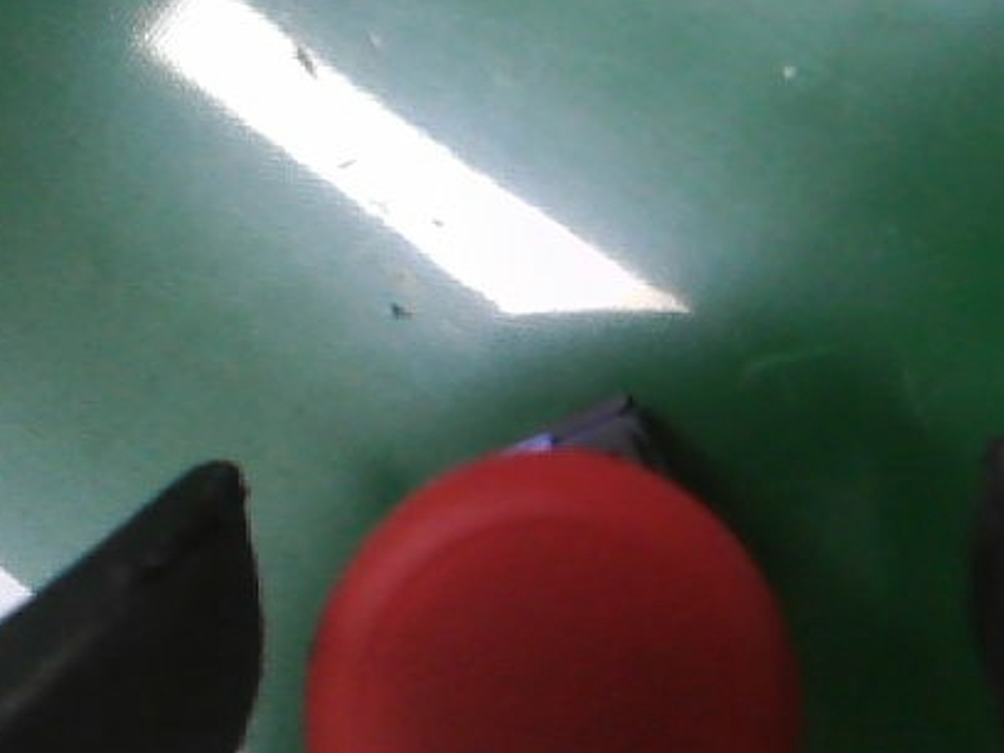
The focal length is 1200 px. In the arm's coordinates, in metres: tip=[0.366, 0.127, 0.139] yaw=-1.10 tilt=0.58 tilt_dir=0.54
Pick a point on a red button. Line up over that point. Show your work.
Red button: at (549, 655)
Going straight down, the gripper lands at: (628, 545)
Gap right in the image: about -0.006 m
Gap up in the image: about -0.008 m
Image right, in the arm's axes = (cos(yaw), sin(yaw)) = (cos(-1.10), sin(-1.10)) = (0.454, -0.891)
Image up, in the arm's axes = (-sin(yaw), cos(yaw)) = (0.891, 0.454)
Move = gap right * image right + gap up * image up = -0.006 * (0.454, -0.891) + (-0.008) * (0.891, 0.454) = (-0.010, 0.002) m
Goal = tip + move = (0.366, 0.127) + (-0.010, 0.002) = (0.356, 0.129) m
Distance to move = sqrt((-0.010)^2 + 0.002^2) = 0.010 m
Already lined up (within 0.02 m)? 0.010 < 0.02, so yes
